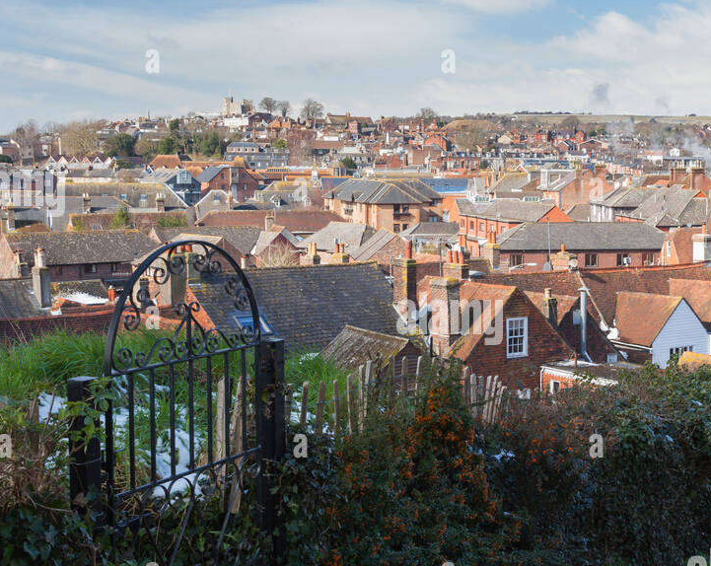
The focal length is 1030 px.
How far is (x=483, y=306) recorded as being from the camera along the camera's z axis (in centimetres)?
2857

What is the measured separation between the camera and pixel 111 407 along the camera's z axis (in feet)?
18.7

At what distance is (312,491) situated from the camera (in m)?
7.14

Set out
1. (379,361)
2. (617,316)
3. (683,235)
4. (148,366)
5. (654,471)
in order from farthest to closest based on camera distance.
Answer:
(683,235), (617,316), (654,471), (379,361), (148,366)

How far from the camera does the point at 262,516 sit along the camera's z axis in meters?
6.98

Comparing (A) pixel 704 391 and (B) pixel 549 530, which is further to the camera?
(A) pixel 704 391

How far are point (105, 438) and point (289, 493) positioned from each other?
53.5 inches

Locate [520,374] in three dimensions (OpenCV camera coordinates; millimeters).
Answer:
(4379, 2421, 26997)

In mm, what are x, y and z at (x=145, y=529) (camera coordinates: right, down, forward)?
(-1311, 1542, 6471)

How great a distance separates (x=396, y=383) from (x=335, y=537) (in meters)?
2.25

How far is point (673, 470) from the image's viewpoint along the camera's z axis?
10738 mm

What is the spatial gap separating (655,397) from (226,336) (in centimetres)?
623

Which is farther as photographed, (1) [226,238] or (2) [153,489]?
(1) [226,238]

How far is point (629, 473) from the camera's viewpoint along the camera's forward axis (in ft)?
33.8

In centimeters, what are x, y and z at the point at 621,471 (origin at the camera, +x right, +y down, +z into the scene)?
(273, 193, 1024)

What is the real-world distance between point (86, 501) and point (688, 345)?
112 ft

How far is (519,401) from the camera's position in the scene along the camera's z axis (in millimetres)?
9951

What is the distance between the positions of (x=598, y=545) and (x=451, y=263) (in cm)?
3976

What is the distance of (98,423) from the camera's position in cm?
562

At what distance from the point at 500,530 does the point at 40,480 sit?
458 cm

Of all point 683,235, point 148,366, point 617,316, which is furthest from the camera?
point 683,235

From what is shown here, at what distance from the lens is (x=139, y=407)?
27.6ft

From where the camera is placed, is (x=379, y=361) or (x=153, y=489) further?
(x=379, y=361)
